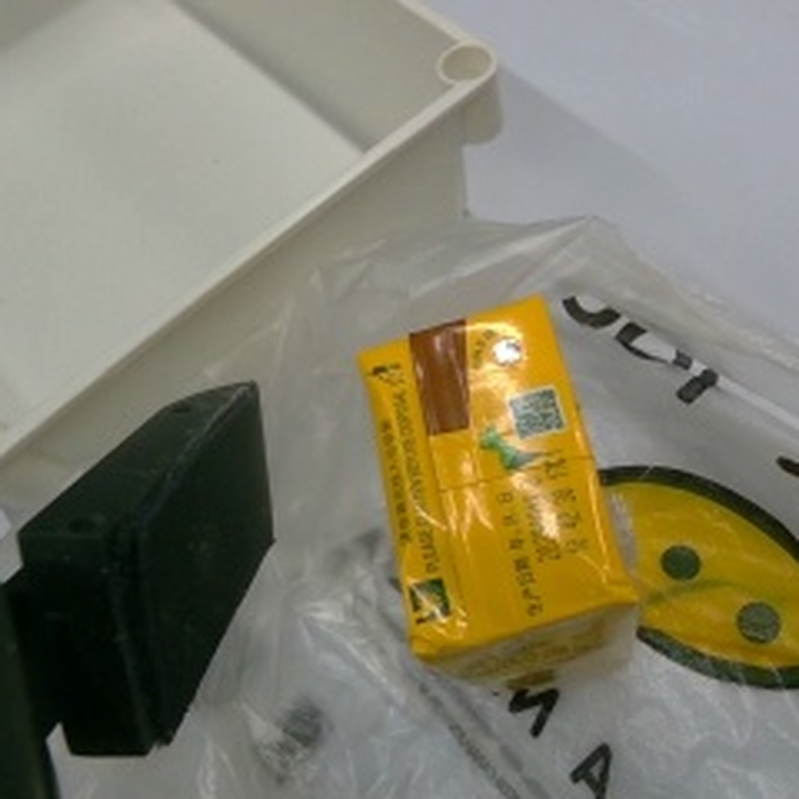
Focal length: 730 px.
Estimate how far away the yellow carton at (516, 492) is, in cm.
13.3
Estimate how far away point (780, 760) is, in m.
0.197
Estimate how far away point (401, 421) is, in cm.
13.9
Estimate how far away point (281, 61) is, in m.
0.336
